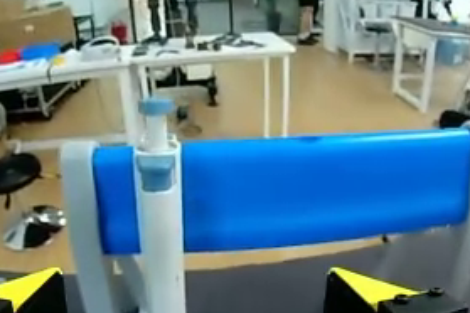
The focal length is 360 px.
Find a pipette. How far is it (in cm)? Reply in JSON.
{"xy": [160, 261], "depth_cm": 18.6}
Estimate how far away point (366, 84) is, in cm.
328.9
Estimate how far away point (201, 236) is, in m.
0.22
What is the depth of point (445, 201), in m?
0.20
